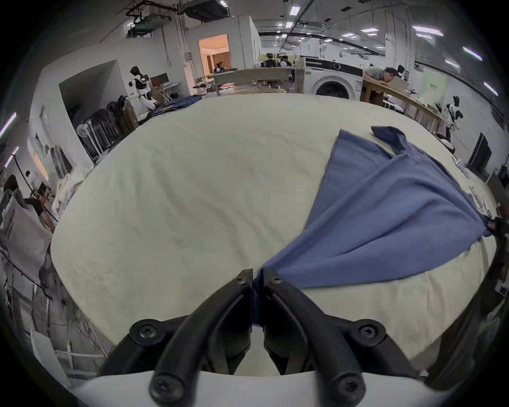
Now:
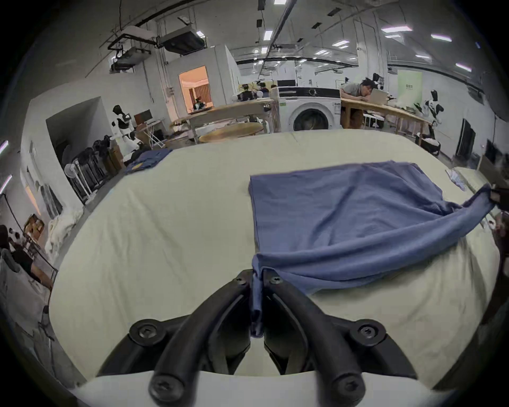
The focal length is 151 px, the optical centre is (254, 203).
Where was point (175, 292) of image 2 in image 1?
[227, 165]
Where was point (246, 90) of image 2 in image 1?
[269, 58]
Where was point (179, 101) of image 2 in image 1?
[197, 66]
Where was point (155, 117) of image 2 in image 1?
[171, 81]
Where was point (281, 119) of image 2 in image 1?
[304, 86]
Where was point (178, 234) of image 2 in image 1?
[226, 135]
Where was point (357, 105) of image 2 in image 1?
[379, 87]
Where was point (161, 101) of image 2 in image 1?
[179, 65]
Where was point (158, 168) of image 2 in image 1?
[190, 108]
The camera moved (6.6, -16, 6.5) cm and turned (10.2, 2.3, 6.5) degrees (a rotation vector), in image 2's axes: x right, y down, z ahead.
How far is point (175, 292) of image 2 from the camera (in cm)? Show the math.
In image 1: (227, 165)
Lens distortion: too large to triangulate
Estimated depth ~ 19.7 cm
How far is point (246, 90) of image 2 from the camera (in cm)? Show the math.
In image 1: (269, 58)
Lens distortion: too large to triangulate
Estimated depth ~ 209.4 cm
